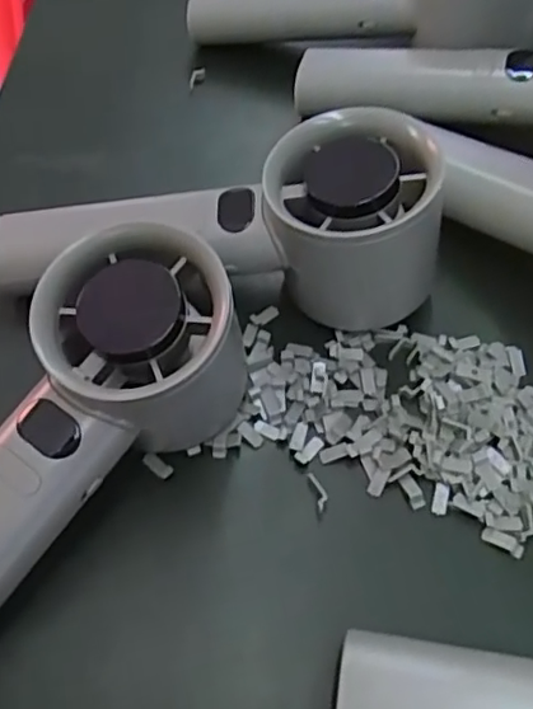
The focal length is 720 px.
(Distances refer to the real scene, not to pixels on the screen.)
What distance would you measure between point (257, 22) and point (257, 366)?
18.5 cm

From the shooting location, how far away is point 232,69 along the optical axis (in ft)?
1.126

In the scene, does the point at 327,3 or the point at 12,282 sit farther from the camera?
the point at 327,3

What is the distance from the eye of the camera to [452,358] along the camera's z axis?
25.9 cm

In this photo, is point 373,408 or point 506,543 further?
point 373,408

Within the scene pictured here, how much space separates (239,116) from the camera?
1.119ft

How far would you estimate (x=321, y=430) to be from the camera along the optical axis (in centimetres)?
24.5

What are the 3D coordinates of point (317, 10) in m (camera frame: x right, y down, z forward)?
(0.024, -0.163, 0.334)

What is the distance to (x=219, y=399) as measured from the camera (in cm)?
24.2

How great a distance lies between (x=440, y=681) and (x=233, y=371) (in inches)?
4.40

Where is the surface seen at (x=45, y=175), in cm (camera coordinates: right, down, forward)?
(-9.7, -7.8, 30.4)

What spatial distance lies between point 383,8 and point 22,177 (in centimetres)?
17.9

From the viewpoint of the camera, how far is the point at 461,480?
9.14 inches

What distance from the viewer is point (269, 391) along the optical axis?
25.2 cm

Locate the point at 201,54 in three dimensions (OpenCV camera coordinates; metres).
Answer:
(-0.032, -0.149, 0.347)

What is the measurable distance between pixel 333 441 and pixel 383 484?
0.021 metres

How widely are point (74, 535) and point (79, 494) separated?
0.030 metres

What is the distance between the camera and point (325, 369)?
25.5 cm

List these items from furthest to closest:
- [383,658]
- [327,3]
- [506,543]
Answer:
[327,3] > [506,543] > [383,658]

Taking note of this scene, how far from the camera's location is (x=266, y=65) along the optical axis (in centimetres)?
33.9

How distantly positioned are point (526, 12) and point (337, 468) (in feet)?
0.730

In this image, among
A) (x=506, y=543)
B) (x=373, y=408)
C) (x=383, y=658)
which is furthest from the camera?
(x=373, y=408)

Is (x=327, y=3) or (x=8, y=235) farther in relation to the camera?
(x=327, y=3)
